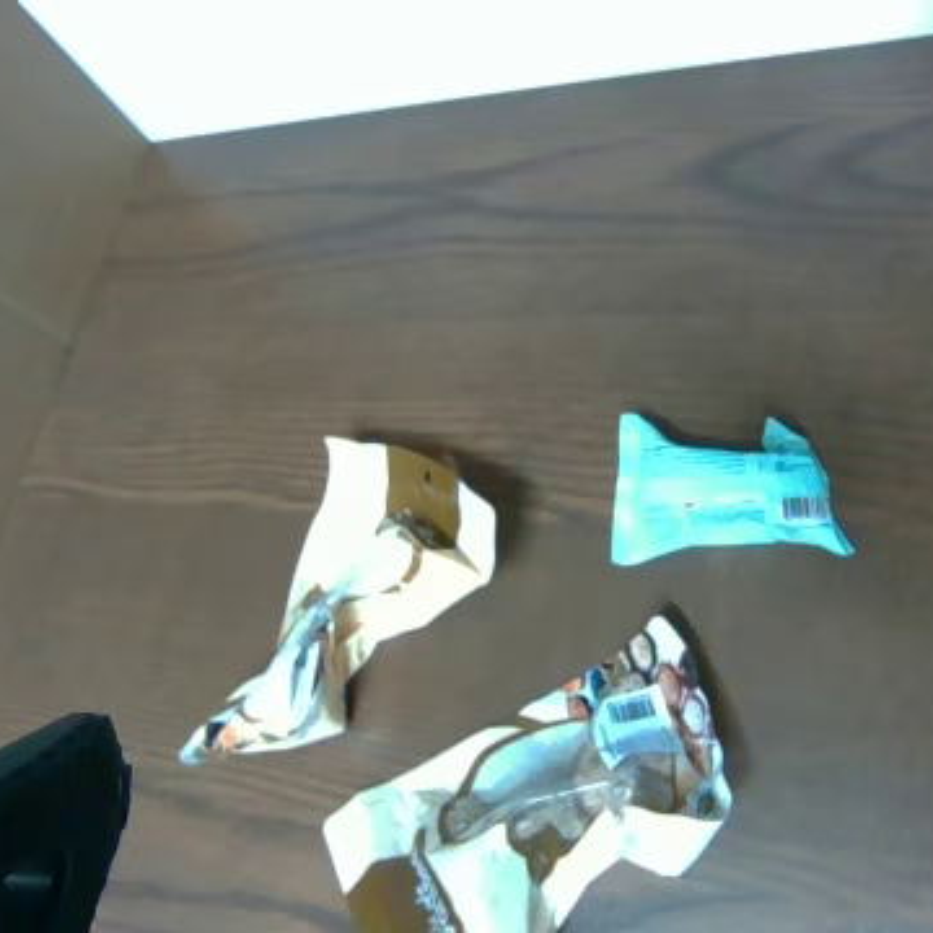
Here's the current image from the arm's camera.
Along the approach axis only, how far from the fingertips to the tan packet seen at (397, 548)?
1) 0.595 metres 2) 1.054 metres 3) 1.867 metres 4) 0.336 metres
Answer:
4) 0.336 metres
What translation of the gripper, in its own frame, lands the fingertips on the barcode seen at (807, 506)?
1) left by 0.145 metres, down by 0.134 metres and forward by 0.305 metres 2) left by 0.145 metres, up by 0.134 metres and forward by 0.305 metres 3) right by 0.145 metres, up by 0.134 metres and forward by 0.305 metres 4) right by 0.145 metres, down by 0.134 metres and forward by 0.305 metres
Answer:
4) right by 0.145 metres, down by 0.134 metres and forward by 0.305 metres
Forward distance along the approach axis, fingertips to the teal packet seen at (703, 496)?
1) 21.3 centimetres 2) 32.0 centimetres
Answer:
2) 32.0 centimetres
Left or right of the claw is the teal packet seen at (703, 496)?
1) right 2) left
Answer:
1) right
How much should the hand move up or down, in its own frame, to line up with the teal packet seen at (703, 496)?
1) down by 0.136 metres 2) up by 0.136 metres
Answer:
1) down by 0.136 metres
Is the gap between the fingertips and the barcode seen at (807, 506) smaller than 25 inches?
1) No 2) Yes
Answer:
2) Yes
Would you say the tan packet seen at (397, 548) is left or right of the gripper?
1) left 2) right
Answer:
1) left
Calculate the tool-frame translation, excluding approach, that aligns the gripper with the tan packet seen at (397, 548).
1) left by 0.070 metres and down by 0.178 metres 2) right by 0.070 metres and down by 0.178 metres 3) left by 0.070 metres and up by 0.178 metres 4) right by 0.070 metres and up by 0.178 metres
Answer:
1) left by 0.070 metres and down by 0.178 metres
